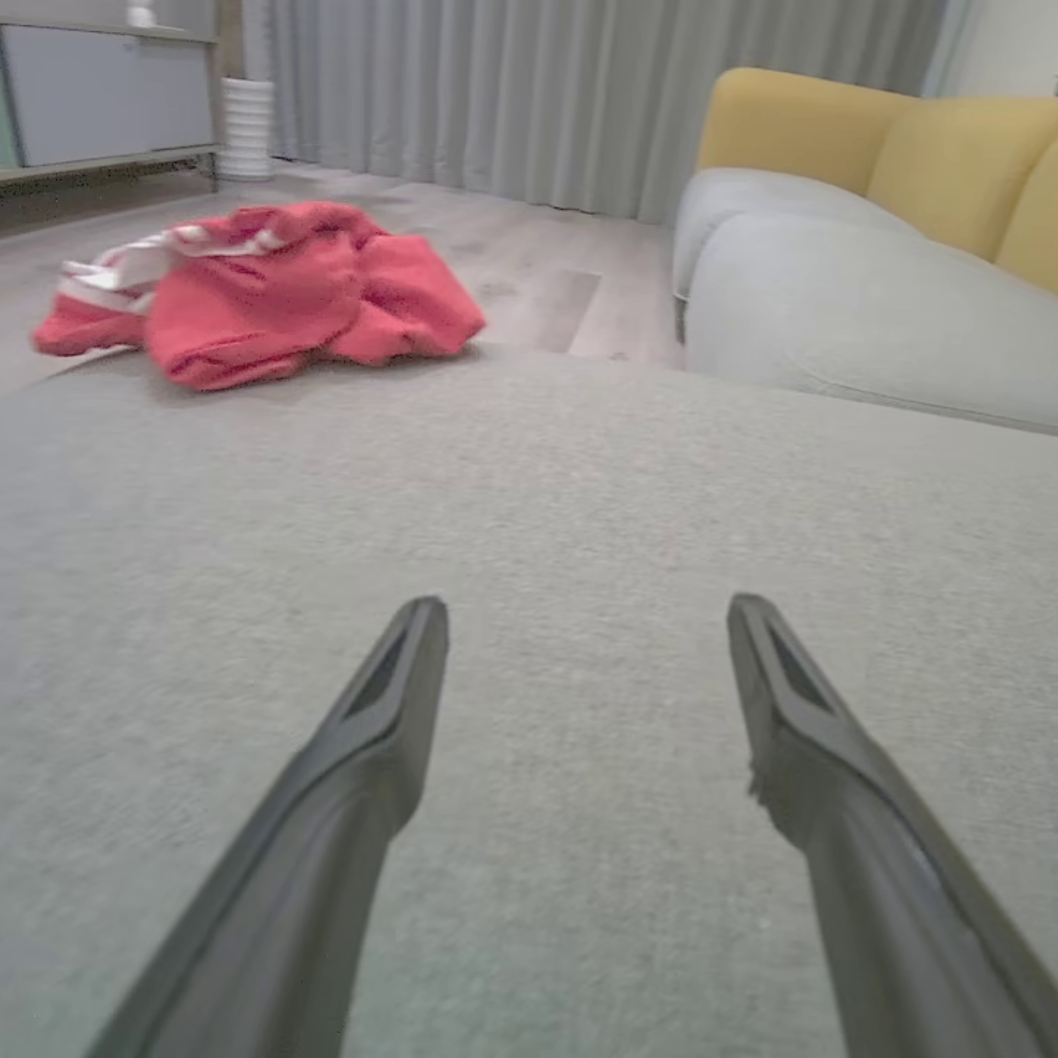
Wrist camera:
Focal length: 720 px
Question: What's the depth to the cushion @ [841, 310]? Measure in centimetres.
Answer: 76.8 centimetres

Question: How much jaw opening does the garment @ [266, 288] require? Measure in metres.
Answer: 0.080 metres

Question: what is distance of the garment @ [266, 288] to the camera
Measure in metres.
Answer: 0.343 metres

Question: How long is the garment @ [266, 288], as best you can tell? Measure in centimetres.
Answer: 22.2 centimetres

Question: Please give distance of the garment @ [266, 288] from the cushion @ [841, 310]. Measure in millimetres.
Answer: 620 millimetres

